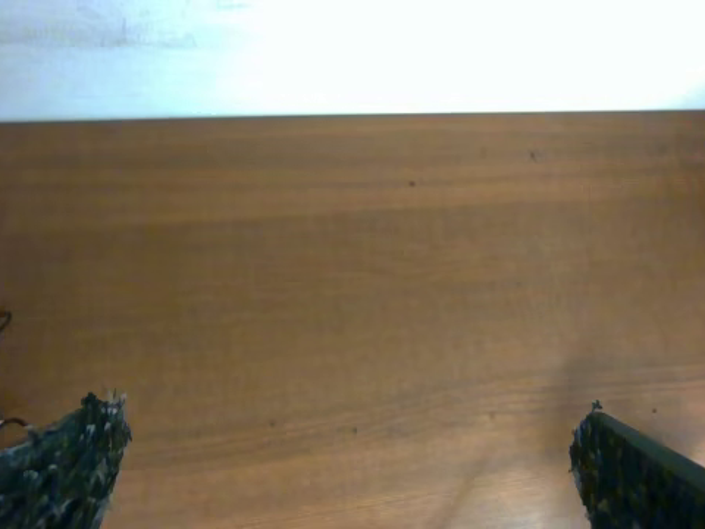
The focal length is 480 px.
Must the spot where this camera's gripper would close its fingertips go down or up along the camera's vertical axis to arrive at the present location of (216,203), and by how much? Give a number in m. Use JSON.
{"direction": "up", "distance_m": 0.108}

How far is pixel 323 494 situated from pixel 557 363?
0.312 metres

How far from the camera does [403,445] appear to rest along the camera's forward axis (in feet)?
1.680

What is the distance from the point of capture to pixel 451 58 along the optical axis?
584 mm

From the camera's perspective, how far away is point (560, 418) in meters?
0.548

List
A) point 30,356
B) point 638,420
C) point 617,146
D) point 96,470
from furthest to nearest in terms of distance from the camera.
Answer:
1. point 617,146
2. point 638,420
3. point 30,356
4. point 96,470

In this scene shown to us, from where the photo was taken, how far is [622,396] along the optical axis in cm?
56.9

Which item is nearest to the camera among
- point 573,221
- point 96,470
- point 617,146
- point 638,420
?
point 96,470

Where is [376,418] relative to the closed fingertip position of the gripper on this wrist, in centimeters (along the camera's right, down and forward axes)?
(2.6, 13.3, 42.4)

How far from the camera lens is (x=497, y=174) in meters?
0.658

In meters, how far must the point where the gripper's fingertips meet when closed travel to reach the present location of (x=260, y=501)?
0.439

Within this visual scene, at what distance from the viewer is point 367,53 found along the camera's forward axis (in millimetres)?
561

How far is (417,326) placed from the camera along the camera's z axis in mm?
562

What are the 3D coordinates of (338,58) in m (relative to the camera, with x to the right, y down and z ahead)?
(-0.016, -0.244, 0.563)

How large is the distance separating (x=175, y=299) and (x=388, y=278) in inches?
9.68

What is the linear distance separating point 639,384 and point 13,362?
706 mm

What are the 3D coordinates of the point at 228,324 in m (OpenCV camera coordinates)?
(-0.138, 0.066, 0.531)

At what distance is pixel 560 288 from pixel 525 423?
0.180 meters

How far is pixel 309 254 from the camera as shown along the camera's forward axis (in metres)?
0.574

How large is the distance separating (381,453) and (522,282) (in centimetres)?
27.4

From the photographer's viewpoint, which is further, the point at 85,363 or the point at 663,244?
the point at 663,244

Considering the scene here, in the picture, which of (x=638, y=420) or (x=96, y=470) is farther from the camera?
(x=638, y=420)

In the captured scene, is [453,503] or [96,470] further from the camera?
[453,503]

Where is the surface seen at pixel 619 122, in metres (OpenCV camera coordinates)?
(0.413, -0.220, 0.729)

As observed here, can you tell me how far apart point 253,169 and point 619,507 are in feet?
1.878

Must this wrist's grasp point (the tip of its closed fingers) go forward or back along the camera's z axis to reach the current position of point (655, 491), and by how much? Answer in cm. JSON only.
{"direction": "back", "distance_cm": 2.0}

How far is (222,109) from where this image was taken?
61.8cm
